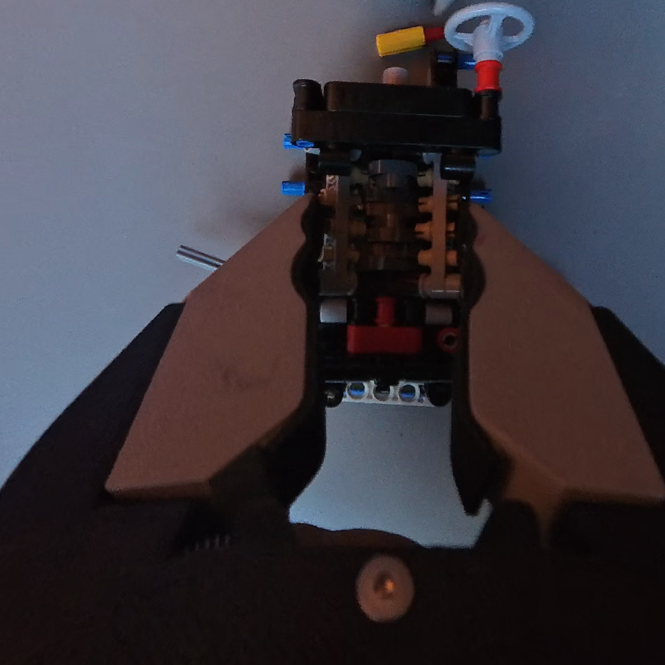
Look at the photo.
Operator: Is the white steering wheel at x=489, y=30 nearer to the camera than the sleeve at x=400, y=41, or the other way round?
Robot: white steering wheel
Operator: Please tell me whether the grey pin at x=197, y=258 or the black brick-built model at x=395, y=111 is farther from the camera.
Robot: grey pin
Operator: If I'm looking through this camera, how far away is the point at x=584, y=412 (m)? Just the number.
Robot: 0.071
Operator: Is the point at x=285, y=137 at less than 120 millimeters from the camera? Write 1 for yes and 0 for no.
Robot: 0
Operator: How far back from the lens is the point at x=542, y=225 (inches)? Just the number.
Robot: 6.4
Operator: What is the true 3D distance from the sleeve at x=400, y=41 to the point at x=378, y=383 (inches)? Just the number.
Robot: 4.5
